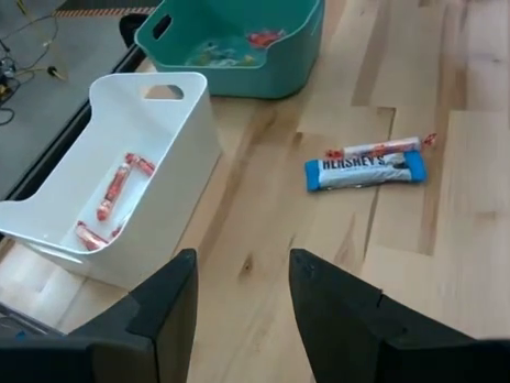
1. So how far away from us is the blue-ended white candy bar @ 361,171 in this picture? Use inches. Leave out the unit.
11.6
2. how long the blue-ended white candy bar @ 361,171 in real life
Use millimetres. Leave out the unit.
93
